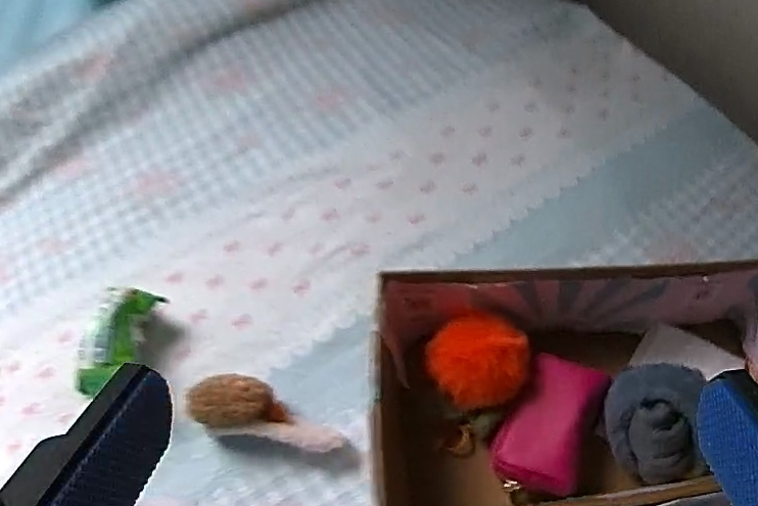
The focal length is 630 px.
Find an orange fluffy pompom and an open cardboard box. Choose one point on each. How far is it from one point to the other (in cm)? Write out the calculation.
Orange fluffy pompom: at (478, 358), depth ≈ 44.4 cm
Open cardboard box: at (642, 501), depth ≈ 34.2 cm
Offset across the image ≈ 12.0 cm
Depth offset = 44.4 - 34.2 = 10.2 cm
Distance = √(offset across the image² + depth offset²) = √(12.0² + 10.2²) = 15.7 cm
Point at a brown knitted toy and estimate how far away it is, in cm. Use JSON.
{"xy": [230, 402], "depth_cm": 44.5}
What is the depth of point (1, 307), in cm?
50.1
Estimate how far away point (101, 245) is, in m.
0.550
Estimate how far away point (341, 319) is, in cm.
51.1
